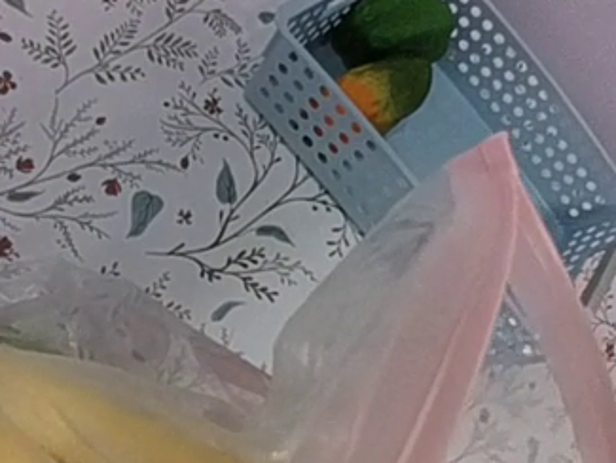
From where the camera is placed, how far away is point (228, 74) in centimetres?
45.6

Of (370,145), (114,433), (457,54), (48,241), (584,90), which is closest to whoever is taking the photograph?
(114,433)

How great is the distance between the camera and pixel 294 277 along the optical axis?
0.424m

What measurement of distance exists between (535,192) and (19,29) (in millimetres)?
450

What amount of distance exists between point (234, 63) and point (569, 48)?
1.288 feet

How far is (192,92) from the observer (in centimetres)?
43.6

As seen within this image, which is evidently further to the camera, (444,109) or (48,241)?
(444,109)

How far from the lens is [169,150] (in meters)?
0.412

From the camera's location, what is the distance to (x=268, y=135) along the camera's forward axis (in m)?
0.453

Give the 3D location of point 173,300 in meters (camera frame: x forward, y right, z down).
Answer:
(0.379, -0.080, 0.041)

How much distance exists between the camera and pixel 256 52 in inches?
18.73

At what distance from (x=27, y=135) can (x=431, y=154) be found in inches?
12.18

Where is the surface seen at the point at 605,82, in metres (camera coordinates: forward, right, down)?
(0.638, 0.319, -0.165)

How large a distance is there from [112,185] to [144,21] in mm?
133

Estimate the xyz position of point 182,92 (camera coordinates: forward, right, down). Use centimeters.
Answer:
(43.3, -8.5, -9.7)

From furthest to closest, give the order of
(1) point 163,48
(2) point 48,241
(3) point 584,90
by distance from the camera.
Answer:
(3) point 584,90 → (1) point 163,48 → (2) point 48,241

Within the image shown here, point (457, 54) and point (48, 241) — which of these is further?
point (457, 54)

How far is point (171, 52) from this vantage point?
0.440m

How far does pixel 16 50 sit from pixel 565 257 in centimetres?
45.5

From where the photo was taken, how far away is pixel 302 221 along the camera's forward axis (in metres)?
0.442

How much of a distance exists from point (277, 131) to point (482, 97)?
0.208 metres

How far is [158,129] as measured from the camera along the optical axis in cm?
41.4

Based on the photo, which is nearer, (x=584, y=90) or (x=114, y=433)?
(x=114, y=433)
